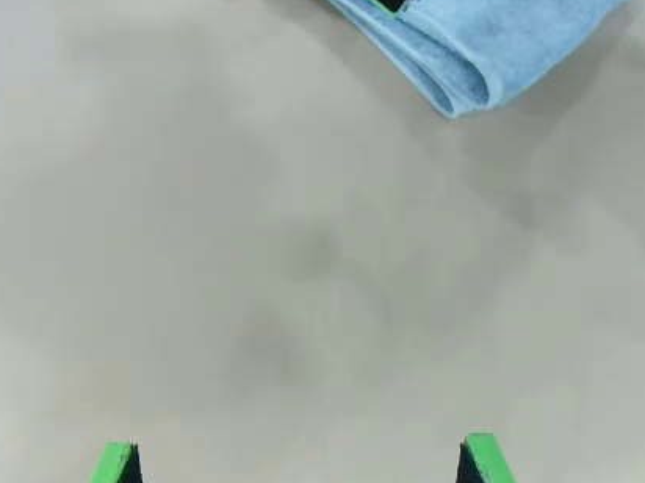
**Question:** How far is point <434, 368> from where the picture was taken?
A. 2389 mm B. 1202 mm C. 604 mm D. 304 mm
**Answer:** D.

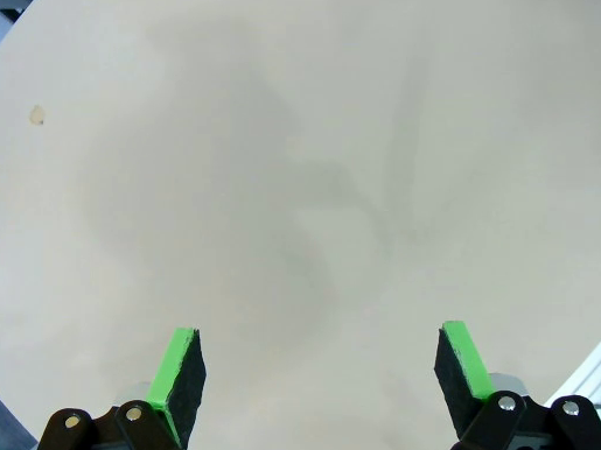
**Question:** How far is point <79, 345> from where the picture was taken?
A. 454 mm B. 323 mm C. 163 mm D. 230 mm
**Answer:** B.

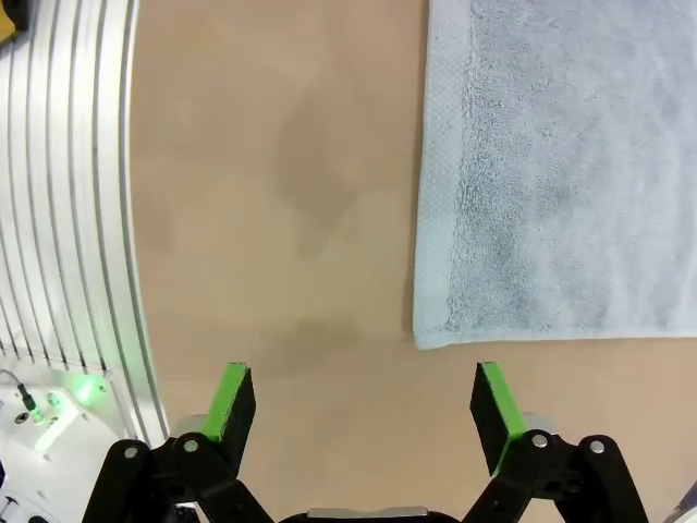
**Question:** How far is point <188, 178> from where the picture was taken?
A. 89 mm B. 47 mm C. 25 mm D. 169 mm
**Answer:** D.

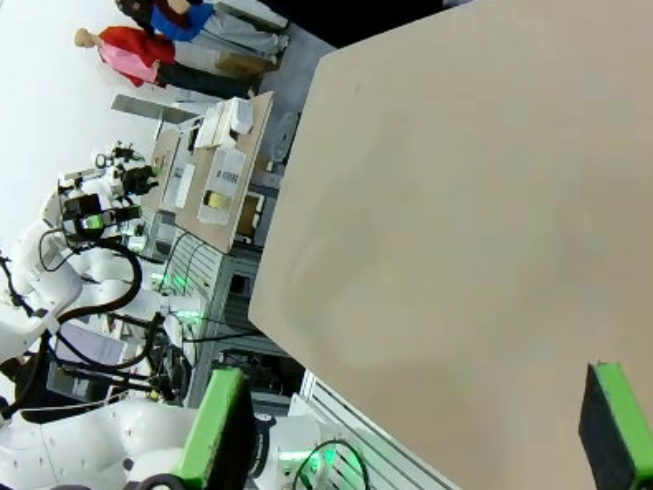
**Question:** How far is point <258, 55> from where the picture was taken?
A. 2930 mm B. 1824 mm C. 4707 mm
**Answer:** C.

